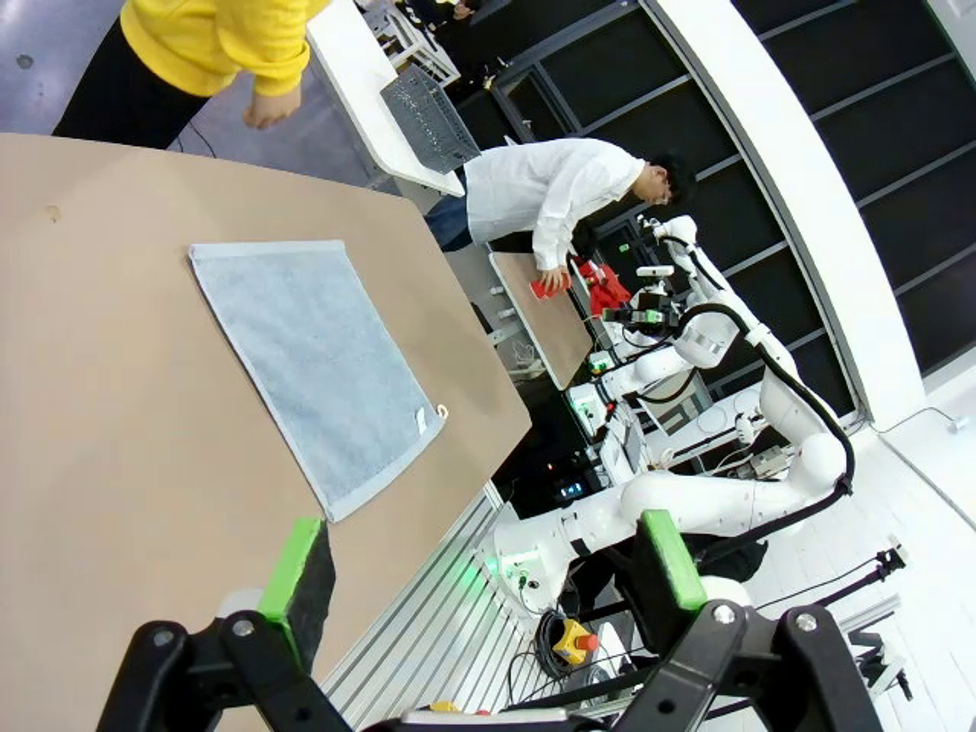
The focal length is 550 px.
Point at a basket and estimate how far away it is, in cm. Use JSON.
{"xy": [432, 125], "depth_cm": 151.7}
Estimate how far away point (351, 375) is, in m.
0.707
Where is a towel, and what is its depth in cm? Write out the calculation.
Position in the image: (346, 403)
Endpoints: (261, 244), (391, 479)
Size in the image = √((391 − 261)² + (479 − 244)²) = 269 px
Real size ≈ 34.2 cm
Distance = focal length × real size ÷ size in the image = 550 × 34.2 ÷ 269 = 69.9 cm
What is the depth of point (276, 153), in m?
2.475
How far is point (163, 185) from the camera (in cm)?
52.7
